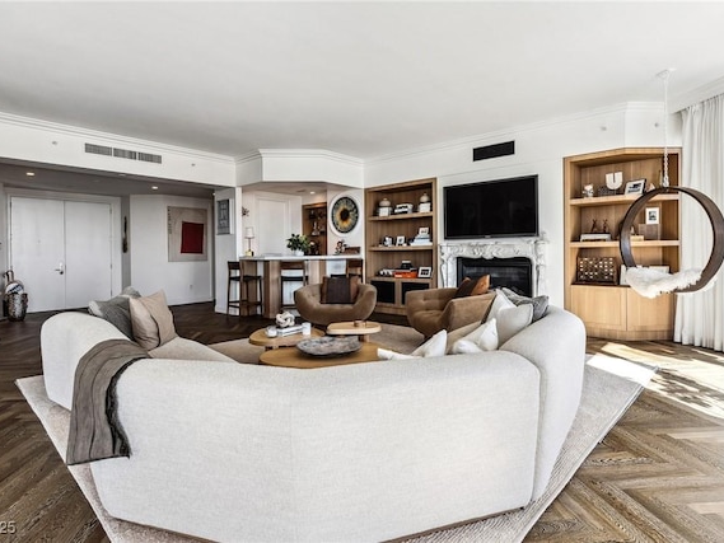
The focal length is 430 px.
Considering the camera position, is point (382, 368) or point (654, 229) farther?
point (654, 229)

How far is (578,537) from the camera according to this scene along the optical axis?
1646mm

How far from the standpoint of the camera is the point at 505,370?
155 cm

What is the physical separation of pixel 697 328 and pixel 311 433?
16.7ft

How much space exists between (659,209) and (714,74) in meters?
1.56

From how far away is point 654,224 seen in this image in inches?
205

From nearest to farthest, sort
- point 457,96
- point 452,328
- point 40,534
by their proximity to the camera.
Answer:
point 40,534 → point 452,328 → point 457,96

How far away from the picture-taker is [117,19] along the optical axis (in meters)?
2.93

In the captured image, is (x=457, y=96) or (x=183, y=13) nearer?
(x=183, y=13)

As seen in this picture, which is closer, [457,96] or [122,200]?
[457,96]

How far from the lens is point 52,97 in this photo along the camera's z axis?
4.31 m

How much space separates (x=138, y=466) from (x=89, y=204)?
8655mm

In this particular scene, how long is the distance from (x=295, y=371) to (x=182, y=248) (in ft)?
28.4

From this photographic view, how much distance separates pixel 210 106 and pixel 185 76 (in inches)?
30.8

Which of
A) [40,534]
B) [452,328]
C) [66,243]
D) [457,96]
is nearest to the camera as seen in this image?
[40,534]

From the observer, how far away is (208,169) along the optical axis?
6.92 meters

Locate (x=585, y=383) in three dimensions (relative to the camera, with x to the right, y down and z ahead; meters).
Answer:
(1.78, 0.89, 3.45)

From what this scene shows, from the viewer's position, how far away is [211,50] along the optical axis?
3.40 meters

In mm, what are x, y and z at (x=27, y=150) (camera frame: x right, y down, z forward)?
(-4009, -1447, 5027)

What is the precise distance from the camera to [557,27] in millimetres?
3195

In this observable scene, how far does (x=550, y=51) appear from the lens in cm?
358

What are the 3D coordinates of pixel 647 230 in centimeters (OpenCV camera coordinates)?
(343, -49, 525)

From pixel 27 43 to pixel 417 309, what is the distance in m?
4.21
